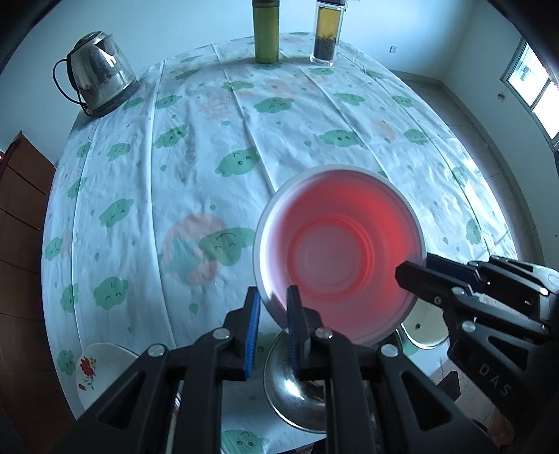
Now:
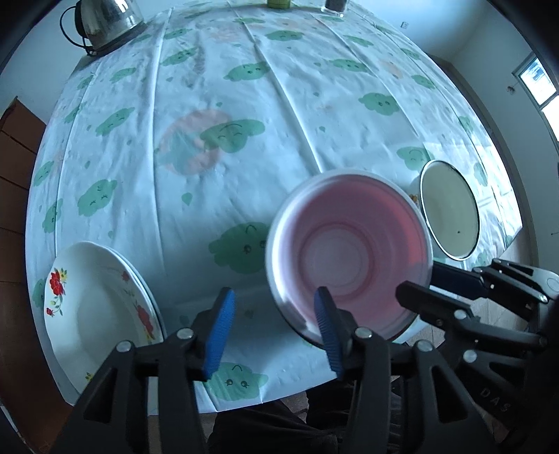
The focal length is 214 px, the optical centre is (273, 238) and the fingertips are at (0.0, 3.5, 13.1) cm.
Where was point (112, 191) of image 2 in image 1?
[125, 291]
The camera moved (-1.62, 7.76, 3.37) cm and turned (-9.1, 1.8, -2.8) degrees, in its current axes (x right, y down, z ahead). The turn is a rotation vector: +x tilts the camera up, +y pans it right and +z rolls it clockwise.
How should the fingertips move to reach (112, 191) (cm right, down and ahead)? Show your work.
Match in image 1: (125, 291)
Lens distortion: too large to triangulate
Depth by eye ≈ 19.1 cm
Right of the camera ≈ -18.6 cm
Down from the camera ≈ -5.4 cm
Offset = (right, down, depth) − fingertips = (-18.6, -5.4, 19.1) − (0.0, 3.5, 13.1) = (-18.6, -8.9, 6.0) cm
Between the fingers? no
